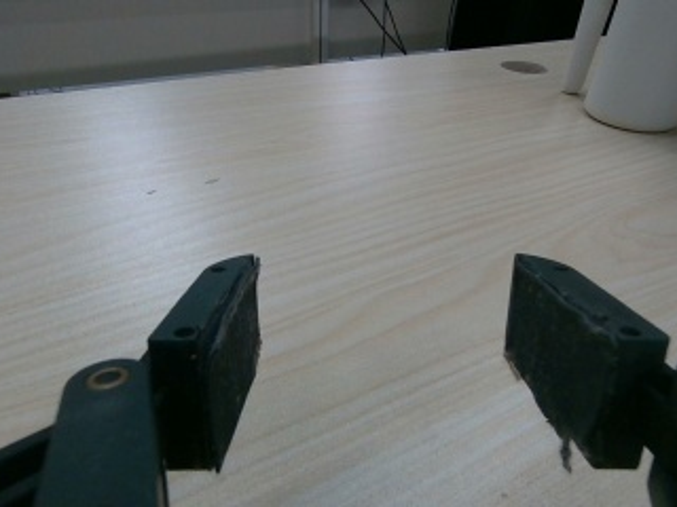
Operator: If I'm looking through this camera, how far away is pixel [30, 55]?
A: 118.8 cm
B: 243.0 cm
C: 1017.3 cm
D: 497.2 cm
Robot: A
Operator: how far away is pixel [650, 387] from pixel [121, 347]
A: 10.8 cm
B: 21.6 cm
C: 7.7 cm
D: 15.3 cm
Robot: D
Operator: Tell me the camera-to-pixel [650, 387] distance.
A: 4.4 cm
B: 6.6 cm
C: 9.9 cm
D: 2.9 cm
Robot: B
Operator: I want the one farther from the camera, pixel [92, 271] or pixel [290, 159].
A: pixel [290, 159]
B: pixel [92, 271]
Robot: A
